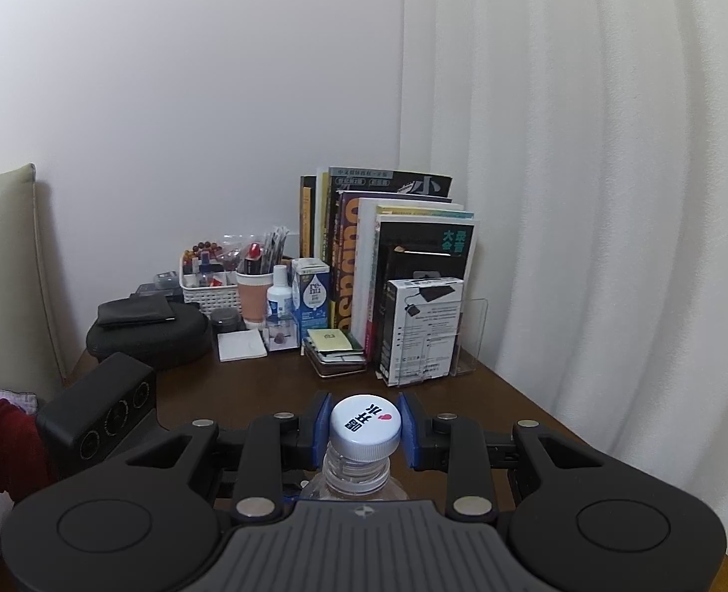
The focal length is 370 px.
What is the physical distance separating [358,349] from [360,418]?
1.453 feet

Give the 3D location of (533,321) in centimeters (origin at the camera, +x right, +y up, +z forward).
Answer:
(25.6, -3.7, 52.0)

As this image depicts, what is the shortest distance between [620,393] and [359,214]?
17.91 inches

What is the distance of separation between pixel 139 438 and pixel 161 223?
68.8 centimetres

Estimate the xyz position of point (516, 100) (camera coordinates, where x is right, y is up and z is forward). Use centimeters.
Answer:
(24.1, 31.4, 49.7)

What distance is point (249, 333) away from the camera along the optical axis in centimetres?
64.9

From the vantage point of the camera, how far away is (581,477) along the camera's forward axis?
0.059 metres

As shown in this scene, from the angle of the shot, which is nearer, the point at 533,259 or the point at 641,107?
the point at 641,107

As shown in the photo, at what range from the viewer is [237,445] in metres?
0.086

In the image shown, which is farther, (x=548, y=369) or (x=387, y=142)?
(x=387, y=142)

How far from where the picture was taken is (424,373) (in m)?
0.528

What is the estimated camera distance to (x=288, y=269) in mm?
638

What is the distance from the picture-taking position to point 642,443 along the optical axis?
0.336 metres

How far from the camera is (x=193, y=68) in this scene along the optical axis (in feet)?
2.160

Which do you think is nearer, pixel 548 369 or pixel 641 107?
pixel 641 107

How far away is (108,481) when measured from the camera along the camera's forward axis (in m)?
0.054

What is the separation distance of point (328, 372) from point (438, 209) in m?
0.295

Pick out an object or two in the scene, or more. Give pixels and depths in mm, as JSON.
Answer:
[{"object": "black case", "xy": [147, 334], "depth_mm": 498}, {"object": "white cap", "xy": [365, 422], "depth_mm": 119}, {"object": "white box", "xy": [424, 330], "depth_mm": 500}]
